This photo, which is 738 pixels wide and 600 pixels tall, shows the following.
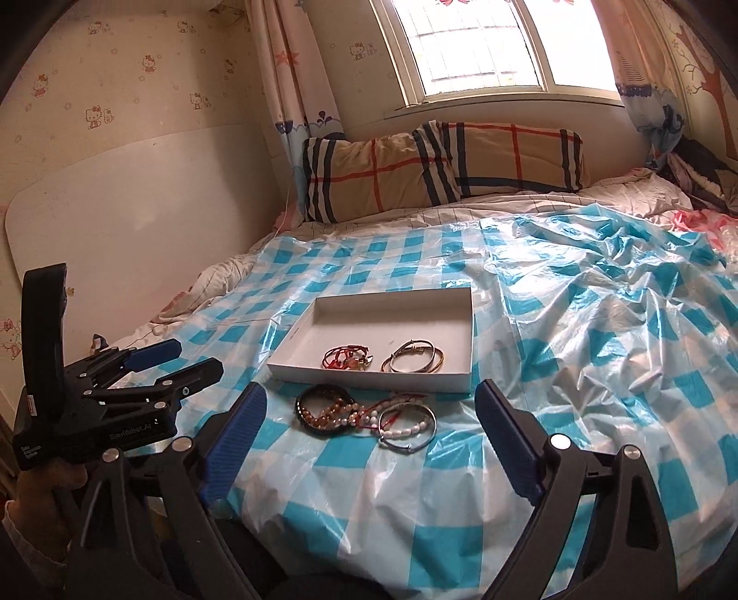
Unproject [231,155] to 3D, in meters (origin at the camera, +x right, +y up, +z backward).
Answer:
(-0.651, 0.720, -1.068)

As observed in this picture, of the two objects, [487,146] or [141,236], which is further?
[487,146]

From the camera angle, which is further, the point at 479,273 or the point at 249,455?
the point at 479,273

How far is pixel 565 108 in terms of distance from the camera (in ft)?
2.484

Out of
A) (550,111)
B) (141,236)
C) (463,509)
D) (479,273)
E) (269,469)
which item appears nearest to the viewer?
(463,509)

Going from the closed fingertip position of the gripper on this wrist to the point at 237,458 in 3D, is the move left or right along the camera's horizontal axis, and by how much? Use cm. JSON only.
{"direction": "left", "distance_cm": 4.9}

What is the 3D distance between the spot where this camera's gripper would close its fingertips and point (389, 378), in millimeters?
211

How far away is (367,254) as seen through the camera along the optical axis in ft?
2.738

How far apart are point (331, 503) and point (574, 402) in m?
0.262

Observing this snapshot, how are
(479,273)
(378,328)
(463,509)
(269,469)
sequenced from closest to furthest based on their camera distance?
(463,509) < (269,469) < (378,328) < (479,273)

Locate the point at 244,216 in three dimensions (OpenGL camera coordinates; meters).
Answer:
(-0.586, 0.434, -1.179)

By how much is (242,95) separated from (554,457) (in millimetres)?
1723

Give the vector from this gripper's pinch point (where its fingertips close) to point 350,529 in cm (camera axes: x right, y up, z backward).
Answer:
(-1.7, -13.7, -4.6)

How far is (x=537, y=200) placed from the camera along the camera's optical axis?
75.8 centimetres

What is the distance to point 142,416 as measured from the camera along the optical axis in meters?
0.104

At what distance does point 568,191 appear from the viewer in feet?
2.714

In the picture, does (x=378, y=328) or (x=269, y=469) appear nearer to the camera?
(x=269, y=469)

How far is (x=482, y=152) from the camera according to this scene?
0.900m

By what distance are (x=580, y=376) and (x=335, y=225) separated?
1.073 meters

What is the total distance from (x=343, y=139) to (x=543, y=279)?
1.119 meters

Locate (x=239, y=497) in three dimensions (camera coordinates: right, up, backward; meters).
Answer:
(-0.129, -0.185, -0.212)

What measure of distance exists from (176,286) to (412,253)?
825 mm

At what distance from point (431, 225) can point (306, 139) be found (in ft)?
2.324

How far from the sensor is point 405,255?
743 mm

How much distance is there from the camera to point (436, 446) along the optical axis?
247 millimetres

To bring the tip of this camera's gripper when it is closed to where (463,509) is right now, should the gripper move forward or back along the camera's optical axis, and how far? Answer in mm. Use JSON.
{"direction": "forward", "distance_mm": 46}

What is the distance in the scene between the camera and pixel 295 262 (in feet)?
2.875
